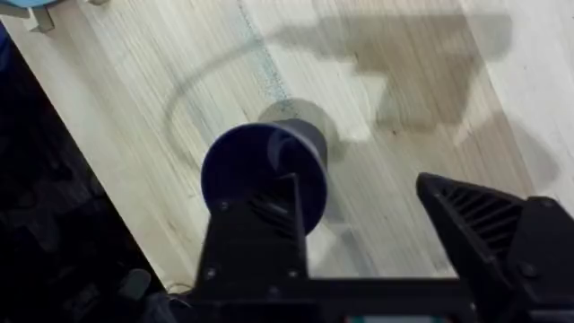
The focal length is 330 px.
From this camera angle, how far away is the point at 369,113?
0.263 meters

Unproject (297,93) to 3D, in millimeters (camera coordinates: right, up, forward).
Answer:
(11, 59, 272)

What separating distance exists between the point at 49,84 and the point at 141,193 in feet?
0.461

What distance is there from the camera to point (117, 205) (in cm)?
34.4

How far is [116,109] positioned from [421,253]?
0.310 m

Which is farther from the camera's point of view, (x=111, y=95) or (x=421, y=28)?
(x=111, y=95)

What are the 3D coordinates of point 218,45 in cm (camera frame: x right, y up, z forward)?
(-5.6, 10.1, 27.7)

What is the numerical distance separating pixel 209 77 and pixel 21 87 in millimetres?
1589

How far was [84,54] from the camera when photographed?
30.8cm

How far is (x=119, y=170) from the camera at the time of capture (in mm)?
332

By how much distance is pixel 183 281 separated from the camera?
1.143 ft

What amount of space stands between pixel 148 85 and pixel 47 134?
4.881ft

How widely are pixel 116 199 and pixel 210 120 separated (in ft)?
0.463

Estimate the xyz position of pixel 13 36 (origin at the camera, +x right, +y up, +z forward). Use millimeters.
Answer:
(-266, 126, 321)

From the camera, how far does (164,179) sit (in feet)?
1.058

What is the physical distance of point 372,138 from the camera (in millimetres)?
267

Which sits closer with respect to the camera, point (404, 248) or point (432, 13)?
point (432, 13)

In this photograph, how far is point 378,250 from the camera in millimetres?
290

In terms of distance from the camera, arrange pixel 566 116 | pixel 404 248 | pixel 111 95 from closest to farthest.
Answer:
pixel 566 116 < pixel 404 248 < pixel 111 95

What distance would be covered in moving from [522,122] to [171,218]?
315 mm

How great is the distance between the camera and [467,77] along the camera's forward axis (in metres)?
0.240

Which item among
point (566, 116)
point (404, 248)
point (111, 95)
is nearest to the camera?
point (566, 116)

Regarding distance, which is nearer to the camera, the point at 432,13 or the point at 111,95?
the point at 432,13
